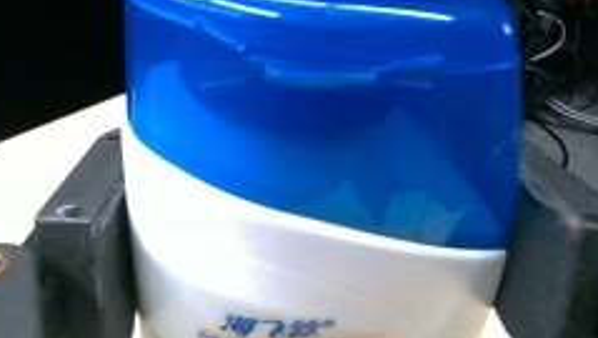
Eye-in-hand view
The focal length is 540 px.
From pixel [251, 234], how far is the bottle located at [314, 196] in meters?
0.009
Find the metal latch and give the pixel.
metal latch not found
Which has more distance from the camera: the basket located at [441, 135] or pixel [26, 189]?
no basket in this image
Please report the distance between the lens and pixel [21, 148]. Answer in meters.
0.497
